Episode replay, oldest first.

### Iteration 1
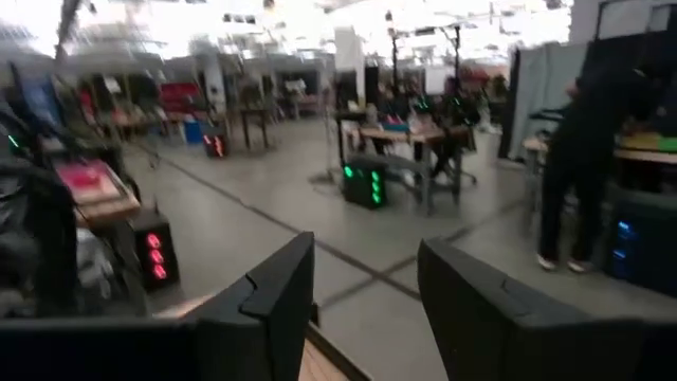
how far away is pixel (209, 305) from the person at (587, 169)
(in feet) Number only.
8.9
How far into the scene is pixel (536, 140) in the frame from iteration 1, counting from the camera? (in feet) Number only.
9.1
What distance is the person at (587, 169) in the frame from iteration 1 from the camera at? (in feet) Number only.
7.2

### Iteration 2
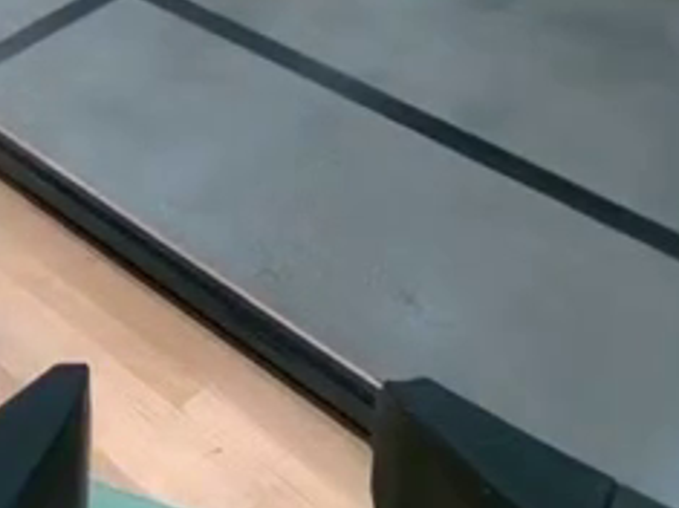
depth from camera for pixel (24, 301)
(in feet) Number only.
1.8
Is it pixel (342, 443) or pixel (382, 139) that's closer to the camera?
pixel (342, 443)

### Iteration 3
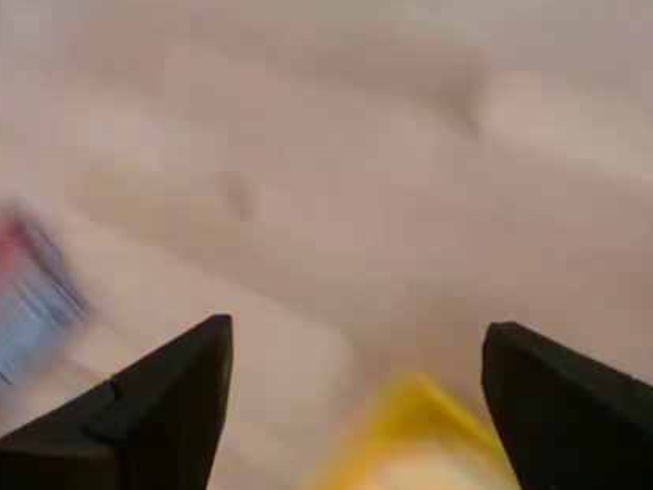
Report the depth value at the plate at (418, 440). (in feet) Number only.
0.9
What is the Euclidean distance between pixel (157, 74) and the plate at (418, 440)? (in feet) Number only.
1.0
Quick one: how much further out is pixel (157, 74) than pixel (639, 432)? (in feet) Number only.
1.0
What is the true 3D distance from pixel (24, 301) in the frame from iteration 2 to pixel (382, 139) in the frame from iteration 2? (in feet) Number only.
5.2
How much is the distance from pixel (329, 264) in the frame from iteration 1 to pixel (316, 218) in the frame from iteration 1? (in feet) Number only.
3.3
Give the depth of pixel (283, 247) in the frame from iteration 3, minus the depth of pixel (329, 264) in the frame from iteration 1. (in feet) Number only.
-8.0
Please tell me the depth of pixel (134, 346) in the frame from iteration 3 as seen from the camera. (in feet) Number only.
1.1
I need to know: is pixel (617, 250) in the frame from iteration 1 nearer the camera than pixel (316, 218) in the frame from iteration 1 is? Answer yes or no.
yes
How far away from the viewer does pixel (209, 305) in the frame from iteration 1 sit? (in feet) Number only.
0.2
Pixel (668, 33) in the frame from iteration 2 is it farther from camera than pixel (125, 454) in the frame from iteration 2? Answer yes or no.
yes
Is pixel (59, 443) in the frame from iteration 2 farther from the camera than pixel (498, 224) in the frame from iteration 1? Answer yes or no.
no
